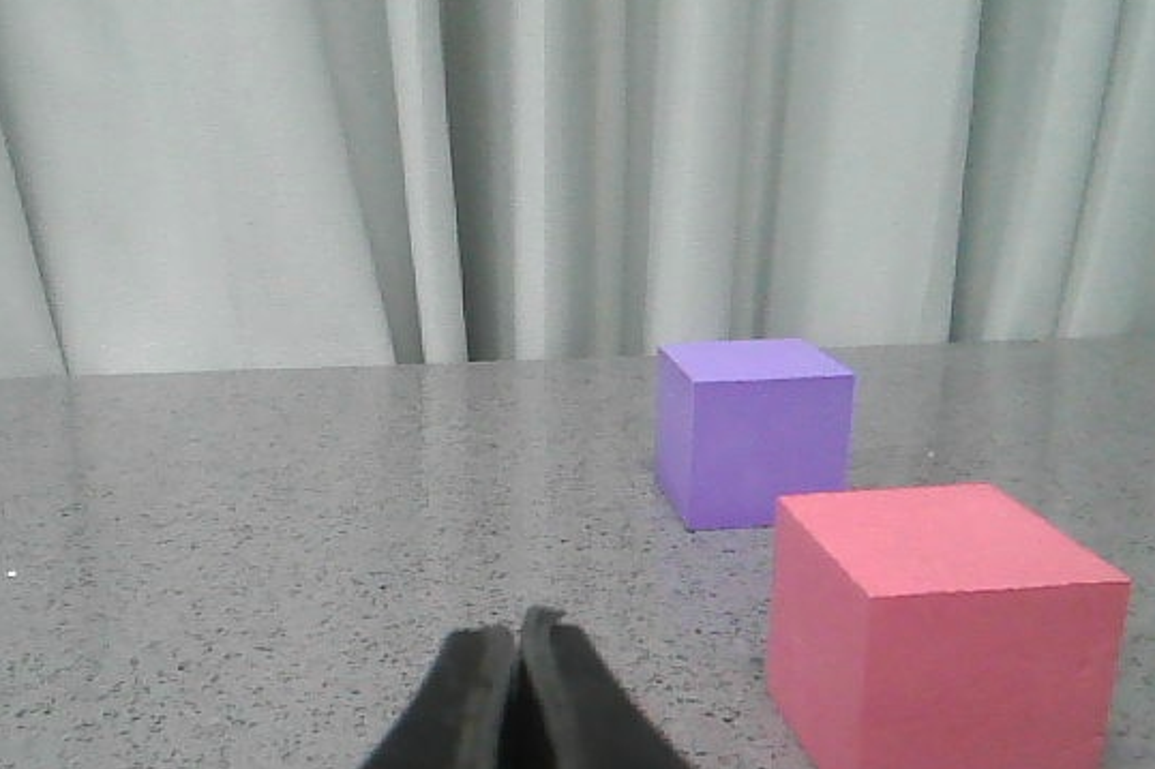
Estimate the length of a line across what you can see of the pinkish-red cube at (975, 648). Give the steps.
Real size ≈ 8.5 cm
Opposite edges: (769, 661), (1122, 639)
Size in pixels = √((1122 − 769)² + (661 − 639)²) = 354 px
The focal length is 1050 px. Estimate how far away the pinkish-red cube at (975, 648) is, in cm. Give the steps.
Depth = focal length × real size / size in pixels = 1050 × 8.5 / 354 = 25.2 cm
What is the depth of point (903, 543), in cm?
25.1
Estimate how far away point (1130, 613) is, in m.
0.337
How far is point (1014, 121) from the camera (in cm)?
64.2
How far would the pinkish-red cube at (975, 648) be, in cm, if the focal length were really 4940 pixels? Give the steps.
Depth = focal length × real size / size in pixels = 4940 × 8.5 / 354 = 118.6 cm
